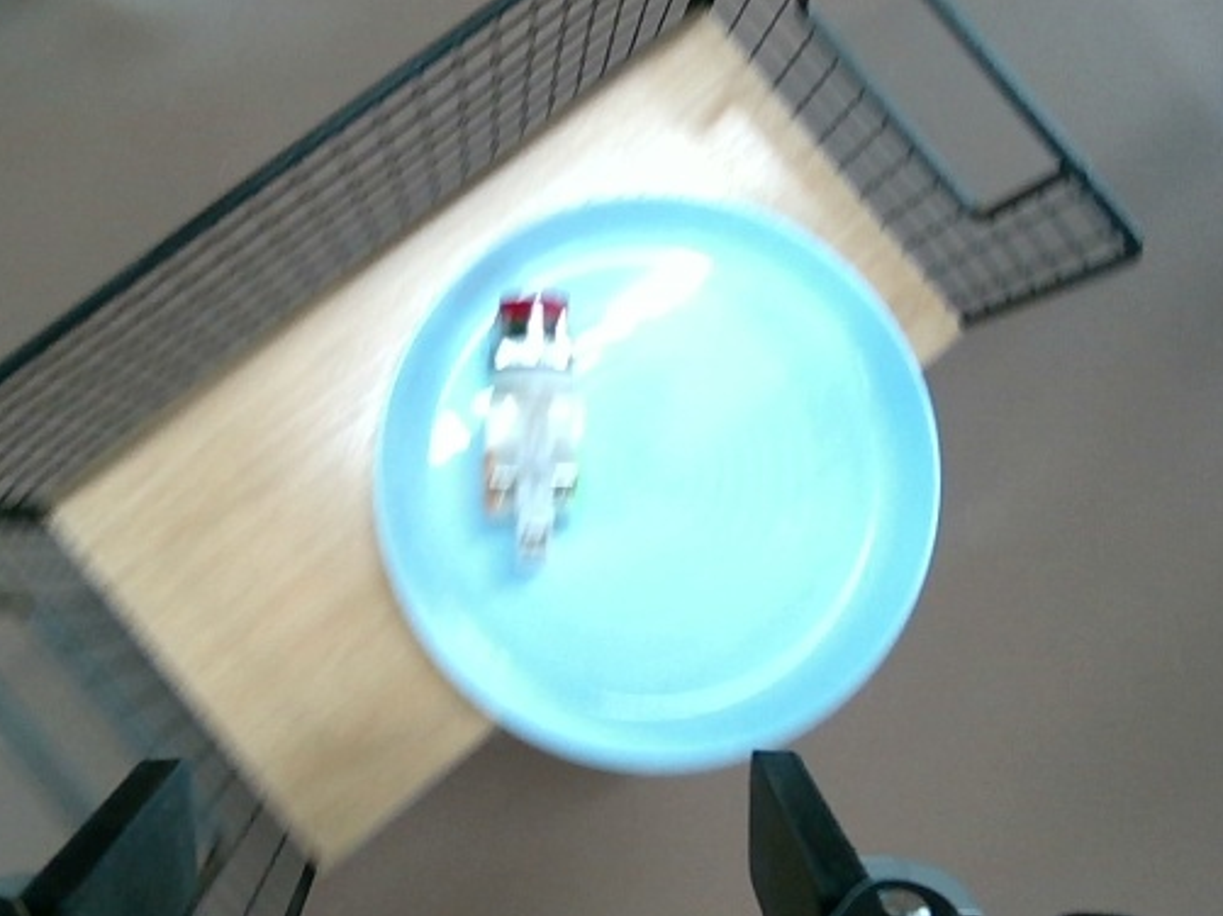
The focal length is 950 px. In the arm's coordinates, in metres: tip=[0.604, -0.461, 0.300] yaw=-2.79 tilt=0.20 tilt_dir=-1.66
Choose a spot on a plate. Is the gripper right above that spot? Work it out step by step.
Plate: at (741, 544)
Spot straight below the gripper: (470, 653)
Gap right in the image ≈ 0.091 m
Gap up in the image ≈ 0.033 m
Image right, in the arm's axes = (cos(yaw), sin(yaw)) = (cos(-2.79), sin(-2.79)) = (-0.939, -0.344)
Image up, in the arm's axes = (-sin(yaw), cos(yaw)) = (0.344, -0.939)
Move = gap right × image right + gap up × image up = 0.091 × (-0.939, -0.344) + 0.033 × (0.344, -0.939) = (-0.074, -0.062) m
New position = tip + move = (0.604, -0.461) + (-0.074, -0.062) = (0.530, -0.523) m
Distance to move = √((-0.074)² + (-0.062)²) = 0.097 m
Lined up (within 0.02 m)? 0.097 ≥ 0.02, so no
